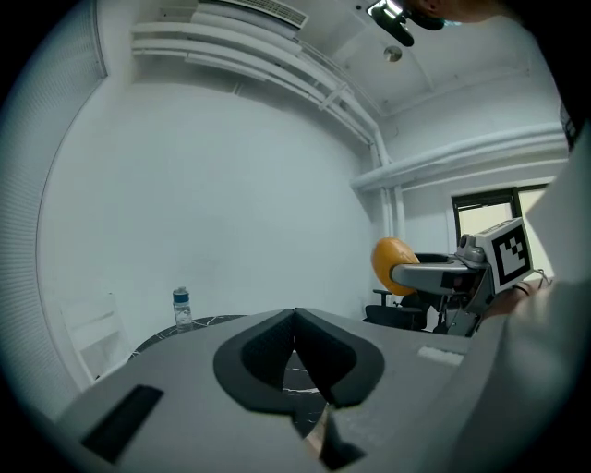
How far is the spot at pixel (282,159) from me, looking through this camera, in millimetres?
1209 millimetres.
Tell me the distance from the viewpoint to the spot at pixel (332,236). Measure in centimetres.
Roughly 149.5 centimetres.
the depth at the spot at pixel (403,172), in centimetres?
Around 123.3 centimetres.
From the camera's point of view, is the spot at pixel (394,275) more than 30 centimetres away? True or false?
False.
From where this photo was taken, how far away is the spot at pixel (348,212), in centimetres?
Close to 169.2 centimetres.
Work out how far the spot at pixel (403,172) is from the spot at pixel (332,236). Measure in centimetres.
Best guess: 108.2 centimetres.
